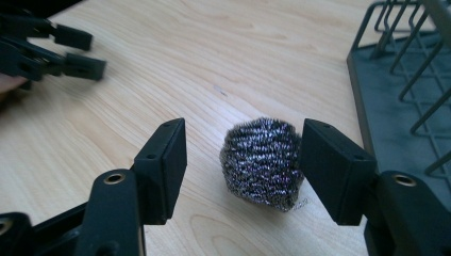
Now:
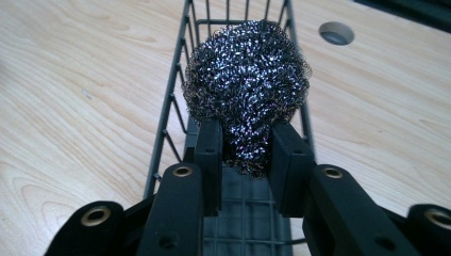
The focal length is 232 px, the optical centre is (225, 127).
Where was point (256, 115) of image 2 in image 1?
moved
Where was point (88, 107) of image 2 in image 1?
[226, 104]
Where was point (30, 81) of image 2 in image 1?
[156, 77]
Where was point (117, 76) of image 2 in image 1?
[252, 72]
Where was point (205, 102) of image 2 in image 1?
moved
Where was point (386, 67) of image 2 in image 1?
out of view
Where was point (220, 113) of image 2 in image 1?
moved
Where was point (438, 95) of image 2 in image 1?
out of view
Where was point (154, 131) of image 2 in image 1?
hidden
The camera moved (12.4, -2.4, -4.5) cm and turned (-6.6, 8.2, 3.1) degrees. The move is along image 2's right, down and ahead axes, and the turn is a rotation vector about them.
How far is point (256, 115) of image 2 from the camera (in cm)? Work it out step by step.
Same point in image 1: it moved, so can't triangulate
Estimated depth ~ 9.5 cm
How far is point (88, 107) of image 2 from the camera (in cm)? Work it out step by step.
Same point in image 1: (226, 104)
Lens distortion: small
Without the rotation = (226, 104) rotated by (6.6, -8.2, -3.1) degrees = (190, 77)
Parallax in x = 190 - 88 = 102 px
Pixels from centre = 190 - 225 = -35 px
Depth = (focal length * move right - pixels from centre * move ahead) / parallax = (232 * 12.4 - (-35) * (-4.5)) / 102 = (2876.8 - 157.5) / 102 = 2719.3 / 102 = 26.7 cm
